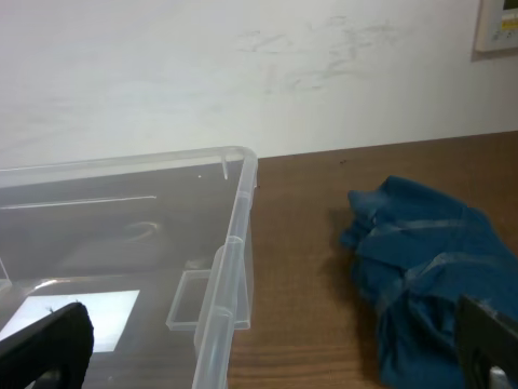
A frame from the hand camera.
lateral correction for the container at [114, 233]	left
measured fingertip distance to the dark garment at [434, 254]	22.7 cm
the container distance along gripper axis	23.2 cm
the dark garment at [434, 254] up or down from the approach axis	down
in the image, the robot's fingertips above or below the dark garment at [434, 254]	below
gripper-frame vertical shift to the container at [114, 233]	down 11.4 cm
